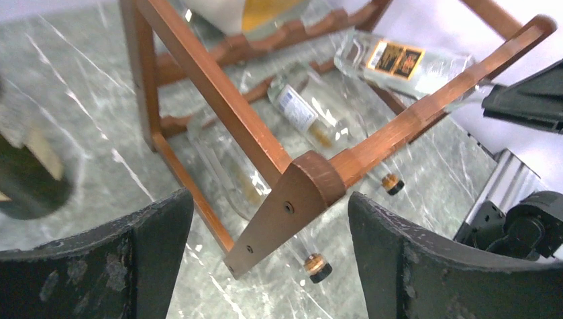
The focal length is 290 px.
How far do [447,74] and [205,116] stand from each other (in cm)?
31.4

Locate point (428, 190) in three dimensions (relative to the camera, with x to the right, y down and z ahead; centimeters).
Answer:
(26.7, 5.6, 52.4)

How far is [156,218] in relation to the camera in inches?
4.17

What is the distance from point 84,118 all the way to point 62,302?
0.414 meters

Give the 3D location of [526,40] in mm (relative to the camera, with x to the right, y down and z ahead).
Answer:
(283, -137, 331)

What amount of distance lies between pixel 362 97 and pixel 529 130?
0.374 m

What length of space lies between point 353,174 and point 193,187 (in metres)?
0.243

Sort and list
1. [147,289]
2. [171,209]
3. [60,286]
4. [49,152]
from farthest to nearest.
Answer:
[49,152] > [171,209] > [147,289] > [60,286]

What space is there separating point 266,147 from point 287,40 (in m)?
0.284

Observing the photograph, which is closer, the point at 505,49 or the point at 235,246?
the point at 235,246

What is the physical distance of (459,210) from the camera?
1.716ft

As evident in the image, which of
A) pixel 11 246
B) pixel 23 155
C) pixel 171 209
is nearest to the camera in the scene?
pixel 171 209

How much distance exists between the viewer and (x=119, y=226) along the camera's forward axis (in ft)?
0.302

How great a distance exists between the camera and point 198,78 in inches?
7.18

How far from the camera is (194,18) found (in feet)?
1.762

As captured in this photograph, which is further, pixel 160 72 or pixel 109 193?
pixel 109 193

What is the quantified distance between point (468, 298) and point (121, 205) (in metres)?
0.385

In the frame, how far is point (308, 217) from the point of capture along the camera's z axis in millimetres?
147

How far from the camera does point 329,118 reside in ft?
1.492

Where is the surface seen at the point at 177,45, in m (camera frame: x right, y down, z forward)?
(-0.067, -0.073, 0.185)

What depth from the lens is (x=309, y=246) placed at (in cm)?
40.5

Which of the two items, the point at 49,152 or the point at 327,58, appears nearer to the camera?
the point at 49,152

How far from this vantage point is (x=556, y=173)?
620 millimetres
